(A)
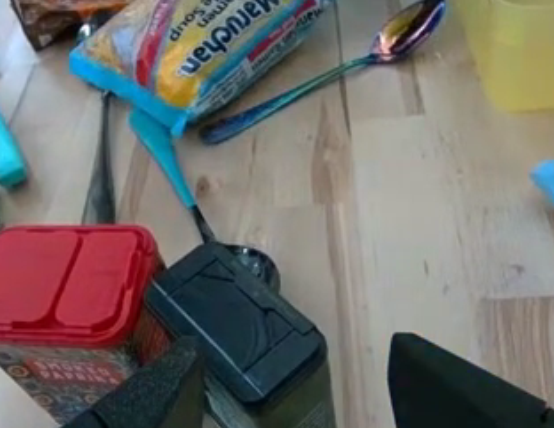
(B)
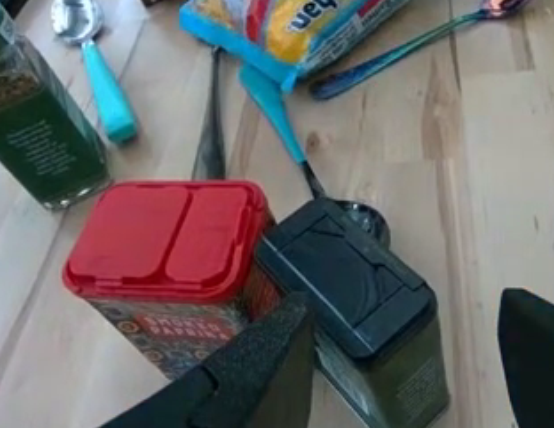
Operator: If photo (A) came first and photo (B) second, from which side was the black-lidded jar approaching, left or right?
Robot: left
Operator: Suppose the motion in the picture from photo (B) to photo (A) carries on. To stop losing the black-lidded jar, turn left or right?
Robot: left
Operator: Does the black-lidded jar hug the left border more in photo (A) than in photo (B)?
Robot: yes
